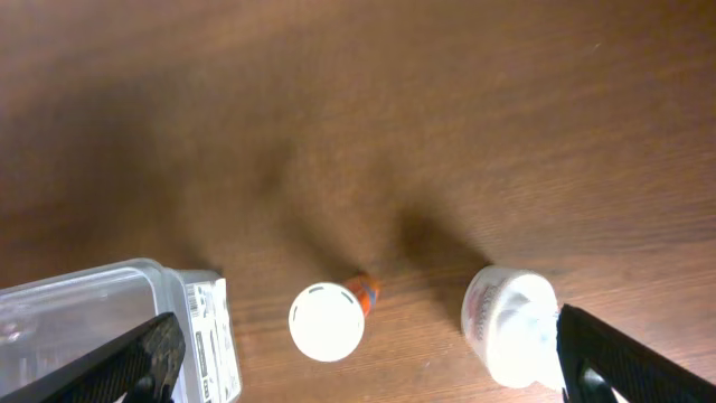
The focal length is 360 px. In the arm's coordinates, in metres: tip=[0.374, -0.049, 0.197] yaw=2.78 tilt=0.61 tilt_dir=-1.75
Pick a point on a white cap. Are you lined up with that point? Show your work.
White cap: pixel (327, 319)
Where the gripper would land if it went straight down: (387, 286)
Offset right in the image ≈ -0.021 m
Offset up in the image ≈ -0.007 m
Image right, in the arm's axes = (cos(yaw), sin(yaw)) = (cos(2.78), sin(2.78)) = (-0.935, 0.354)
Image up, in the arm's axes = (-sin(yaw), cos(yaw)) = (-0.354, -0.935)
Move = offset right × image right + offset up × image up = -0.021 × (-0.935, 0.354) + (-0.007) × (-0.354, -0.935) = (0.022, -0.001) m
New position = tip + move = (0.374, -0.049) + (0.022, -0.001) = (0.396, -0.050) m
Distance to move = √(0.022² + (-0.001)²) = 0.022 m
Lined up (within 0.02 m)? 0.022 ≥ 0.02, so no
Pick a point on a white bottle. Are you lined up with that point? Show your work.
White bottle: pixel (510, 309)
Where the gripper would land if it went straight down: (387, 286)
Offset right in the image ≈ 0.068 m
Offset up in the image ≈ -0.005 m
Image right, in the arm's axes = (cos(yaw), sin(yaw)) = (cos(2.78), sin(2.78)) = (-0.935, 0.354)
Image up, in the arm's axes = (-sin(yaw), cos(yaw)) = (-0.354, -0.935)
Move = offset right × image right + offset up × image up = 0.068 × (-0.935, 0.354) + (-0.005) × (-0.354, -0.935) = (-0.062, 0.029) m
New position = tip + move = (0.374, -0.049) + (-0.062, 0.029) = (0.312, -0.020) m
Distance to move = √((-0.062)² + 0.029²) = 0.068 m
Lined up (within 0.02 m)? 0.068 ≥ 0.02, so no
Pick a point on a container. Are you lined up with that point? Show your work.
Container: pixel (65, 312)
Where the gripper would land if it went straight down: (387, 286)
Offset right in the image ≈ -0.296 m
Offset up in the image ≈ -0.030 m
Image right, in the arm's axes = (cos(yaw), sin(yaw)) = (cos(2.78), sin(2.78)) = (-0.935, 0.354)
Image up, in the arm's axes = (-sin(yaw), cos(yaw)) = (-0.354, -0.935)
Move = offset right × image right + offset up × image up = -0.296 × (-0.935, 0.354) + (-0.030) × (-0.354, -0.935) = (0.287, -0.077) m
New position = tip + move = (0.374, -0.049) + (0.287, -0.077) = (0.661, -0.126) m
Distance to move = √(0.287² + (-0.077)²) = 0.297 m
Lined up (within 0.02 m)? 0.297 ≥ 0.02, so no
